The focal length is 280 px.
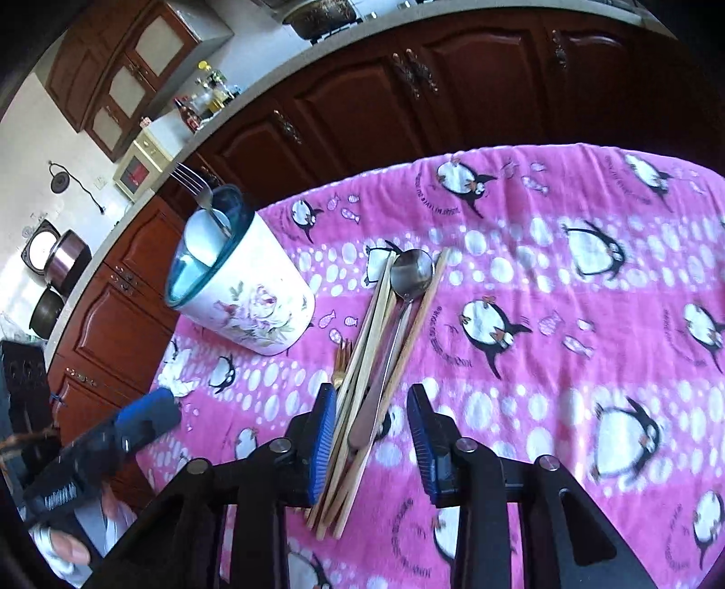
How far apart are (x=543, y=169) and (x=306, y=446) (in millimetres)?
263

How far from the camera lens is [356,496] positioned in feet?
0.53

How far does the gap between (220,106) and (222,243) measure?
1.10 meters

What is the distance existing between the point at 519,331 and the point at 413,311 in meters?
0.09

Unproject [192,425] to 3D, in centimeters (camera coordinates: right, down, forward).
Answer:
(-20.9, 12.5, 27.5)

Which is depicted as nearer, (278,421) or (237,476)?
(237,476)

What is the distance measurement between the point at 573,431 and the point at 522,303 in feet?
0.32

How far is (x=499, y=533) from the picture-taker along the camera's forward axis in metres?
0.04

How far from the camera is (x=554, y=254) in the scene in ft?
0.59

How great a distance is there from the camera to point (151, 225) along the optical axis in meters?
0.94

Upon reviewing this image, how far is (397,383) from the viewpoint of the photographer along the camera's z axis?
0.20m

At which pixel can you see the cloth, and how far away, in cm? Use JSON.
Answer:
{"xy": [589, 317], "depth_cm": 14.9}

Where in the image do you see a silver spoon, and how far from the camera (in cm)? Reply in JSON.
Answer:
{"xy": [410, 272], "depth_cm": 21.8}

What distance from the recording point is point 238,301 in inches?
8.18

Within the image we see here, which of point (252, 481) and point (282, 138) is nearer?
point (252, 481)

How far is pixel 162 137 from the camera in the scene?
0.90 m

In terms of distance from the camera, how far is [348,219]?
0.957ft

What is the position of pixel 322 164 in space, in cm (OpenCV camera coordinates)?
(-14.4, -52.8, 82.2)

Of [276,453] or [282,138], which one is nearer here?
[276,453]
